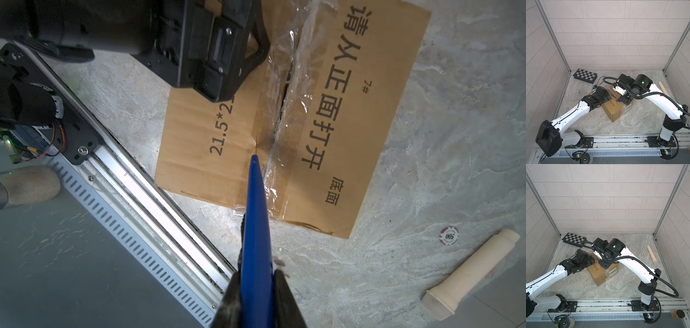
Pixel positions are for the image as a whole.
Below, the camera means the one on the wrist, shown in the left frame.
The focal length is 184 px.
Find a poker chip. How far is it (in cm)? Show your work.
Pixel: (448, 235)
Edge pixels: (439, 239), (458, 232)
Apparent span = sqrt((458 - 439)**2 + (239 - 232)**2) = 20 px
True span ~ 4.2 cm
Depth = focal length * true span / apparent span = 184 * 4.2 / 20 = 38.6 cm
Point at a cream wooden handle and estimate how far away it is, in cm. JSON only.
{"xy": [470, 277], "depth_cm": 38.6}
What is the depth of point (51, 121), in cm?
31.3
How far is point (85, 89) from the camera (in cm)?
32.9
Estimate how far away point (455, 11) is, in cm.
32.8
